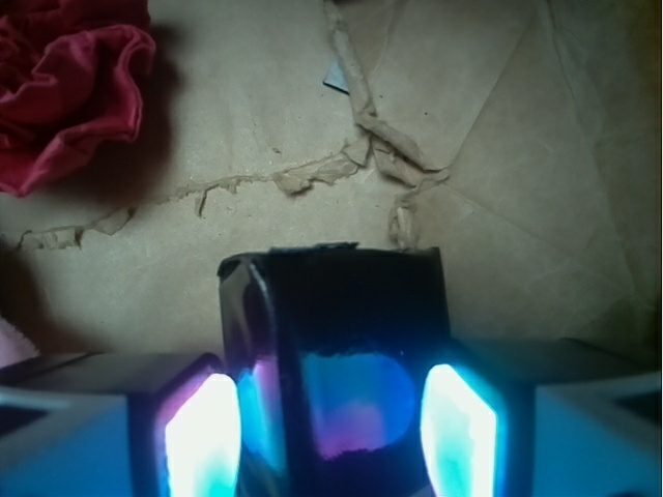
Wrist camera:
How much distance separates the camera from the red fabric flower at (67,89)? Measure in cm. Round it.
I'd say 6 cm.
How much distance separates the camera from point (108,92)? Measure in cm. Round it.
I'd say 7 cm.
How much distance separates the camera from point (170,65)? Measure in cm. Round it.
I'd say 9 cm.
